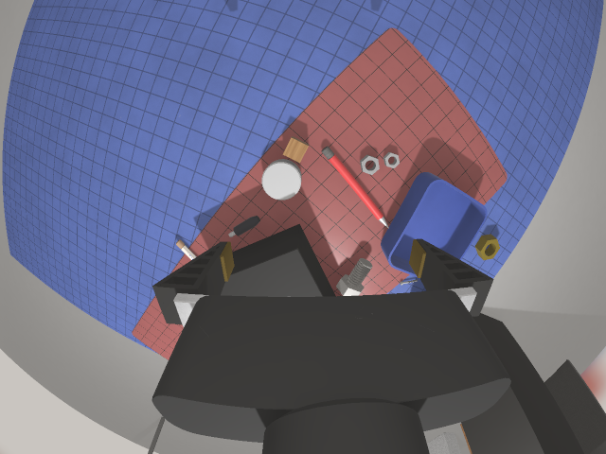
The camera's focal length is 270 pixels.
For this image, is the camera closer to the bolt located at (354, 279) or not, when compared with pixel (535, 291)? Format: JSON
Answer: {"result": true}
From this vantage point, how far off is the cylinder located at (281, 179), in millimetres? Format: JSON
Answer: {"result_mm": 286}
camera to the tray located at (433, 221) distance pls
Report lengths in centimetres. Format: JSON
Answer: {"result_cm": 32.0}
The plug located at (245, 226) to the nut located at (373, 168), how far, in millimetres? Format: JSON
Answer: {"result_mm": 163}
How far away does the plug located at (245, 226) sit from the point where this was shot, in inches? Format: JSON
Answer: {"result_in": 12.5}
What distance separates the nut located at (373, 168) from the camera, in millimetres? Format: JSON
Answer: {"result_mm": 292}
